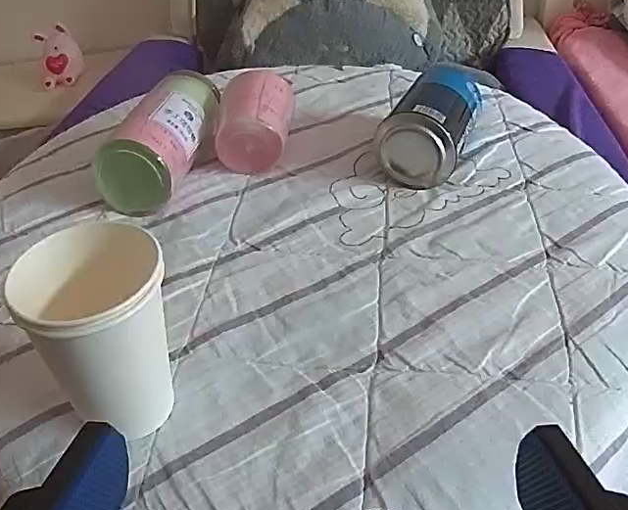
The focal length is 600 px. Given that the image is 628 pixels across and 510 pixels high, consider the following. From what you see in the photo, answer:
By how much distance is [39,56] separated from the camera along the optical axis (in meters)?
1.53

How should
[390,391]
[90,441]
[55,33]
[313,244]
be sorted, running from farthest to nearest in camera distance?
[55,33] → [313,244] → [390,391] → [90,441]

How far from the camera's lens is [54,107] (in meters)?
1.26

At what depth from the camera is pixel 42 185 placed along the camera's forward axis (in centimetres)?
48.6

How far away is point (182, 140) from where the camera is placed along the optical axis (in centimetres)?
44.5

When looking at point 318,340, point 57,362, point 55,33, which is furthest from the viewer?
point 55,33

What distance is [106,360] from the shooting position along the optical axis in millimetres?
242

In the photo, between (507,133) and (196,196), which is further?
(507,133)

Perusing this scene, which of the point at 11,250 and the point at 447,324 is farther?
the point at 11,250

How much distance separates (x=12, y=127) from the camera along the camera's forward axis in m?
1.24

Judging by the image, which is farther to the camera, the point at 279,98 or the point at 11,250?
the point at 279,98

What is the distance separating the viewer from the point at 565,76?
3.249ft

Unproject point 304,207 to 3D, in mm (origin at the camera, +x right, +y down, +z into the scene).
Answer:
(-7, -35, 437)

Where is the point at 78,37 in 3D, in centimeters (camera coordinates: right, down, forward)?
(-63.9, -59.7, 149.0)

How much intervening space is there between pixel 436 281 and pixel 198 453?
0.18 metres

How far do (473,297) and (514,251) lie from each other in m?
0.06

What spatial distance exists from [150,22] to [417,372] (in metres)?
1.40

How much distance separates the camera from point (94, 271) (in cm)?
26.5

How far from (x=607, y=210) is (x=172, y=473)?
35.5 cm

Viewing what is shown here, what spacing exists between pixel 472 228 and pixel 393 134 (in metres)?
0.09

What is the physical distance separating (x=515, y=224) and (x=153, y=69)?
0.89 meters

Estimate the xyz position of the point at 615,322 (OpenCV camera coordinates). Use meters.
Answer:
(0.180, 0.039, 0.328)

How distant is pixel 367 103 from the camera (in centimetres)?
57.9
